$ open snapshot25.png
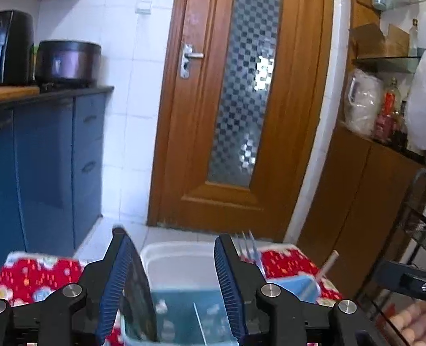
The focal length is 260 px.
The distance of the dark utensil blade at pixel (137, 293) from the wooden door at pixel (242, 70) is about 50.5 inches.
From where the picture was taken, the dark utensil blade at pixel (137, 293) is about 7.1 inches away.
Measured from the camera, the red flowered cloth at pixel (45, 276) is 12.5 inches away.
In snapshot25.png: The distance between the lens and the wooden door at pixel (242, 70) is 50.4 inches.
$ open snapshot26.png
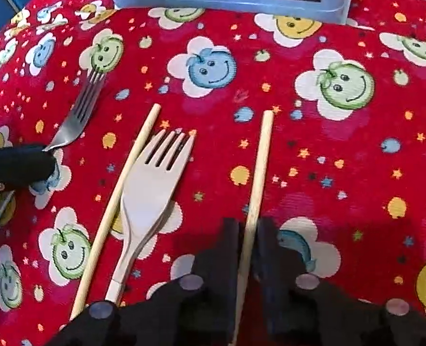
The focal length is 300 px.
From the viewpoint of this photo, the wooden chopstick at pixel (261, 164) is 5.1 inches away.
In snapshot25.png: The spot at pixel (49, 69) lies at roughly 34.9 inches from the camera.
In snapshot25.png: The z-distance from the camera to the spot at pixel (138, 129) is 52.9 inches.
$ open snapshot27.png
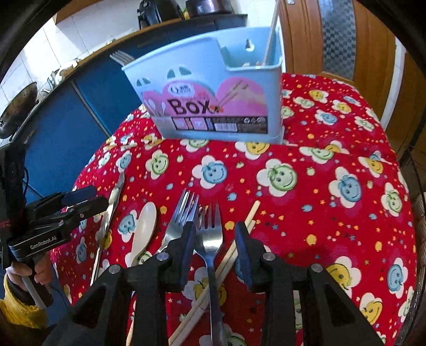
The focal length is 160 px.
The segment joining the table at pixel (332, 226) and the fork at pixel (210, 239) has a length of 4.3 inches.
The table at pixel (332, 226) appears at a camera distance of 4.4 inches.
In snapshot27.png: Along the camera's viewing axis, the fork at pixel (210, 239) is 5.1 inches out.
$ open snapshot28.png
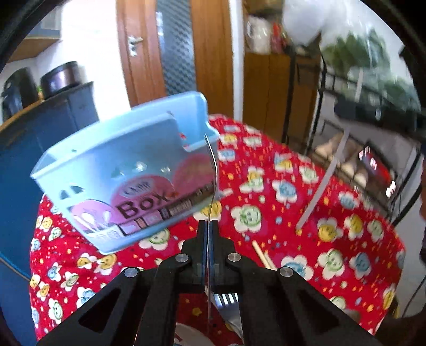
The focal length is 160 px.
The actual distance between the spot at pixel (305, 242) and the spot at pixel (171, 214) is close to 6.4 inches.
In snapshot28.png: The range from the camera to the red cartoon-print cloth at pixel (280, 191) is 8.7 inches.
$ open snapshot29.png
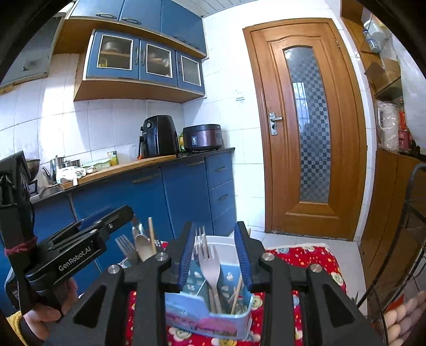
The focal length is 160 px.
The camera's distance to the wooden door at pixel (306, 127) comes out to 40.9 inches.
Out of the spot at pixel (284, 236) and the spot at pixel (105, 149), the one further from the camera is the spot at pixel (284, 236).
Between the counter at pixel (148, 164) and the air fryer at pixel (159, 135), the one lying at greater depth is the air fryer.
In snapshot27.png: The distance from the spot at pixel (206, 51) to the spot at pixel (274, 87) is 2.7 inches.
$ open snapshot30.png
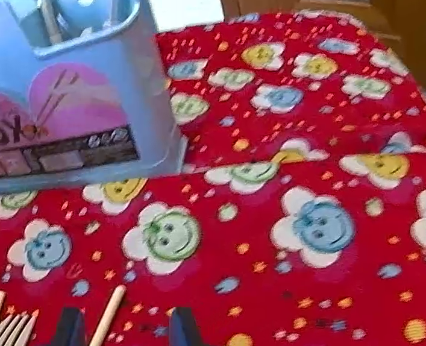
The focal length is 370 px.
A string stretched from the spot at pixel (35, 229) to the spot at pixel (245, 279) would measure 5.0 inches.
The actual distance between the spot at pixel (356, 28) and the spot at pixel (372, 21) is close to 40.0 inches.
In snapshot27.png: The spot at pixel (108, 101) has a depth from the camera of 18.6 inches.
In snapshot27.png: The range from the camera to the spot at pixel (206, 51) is 4.2 inches.
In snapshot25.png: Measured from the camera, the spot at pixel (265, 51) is 49.3 inches away.
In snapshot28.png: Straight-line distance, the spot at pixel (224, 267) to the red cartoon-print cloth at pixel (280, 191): 6.9 inches.
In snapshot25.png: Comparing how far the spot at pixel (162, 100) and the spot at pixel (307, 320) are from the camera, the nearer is the spot at pixel (307, 320).
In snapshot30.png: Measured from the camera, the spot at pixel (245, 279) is 6.3 inches away.
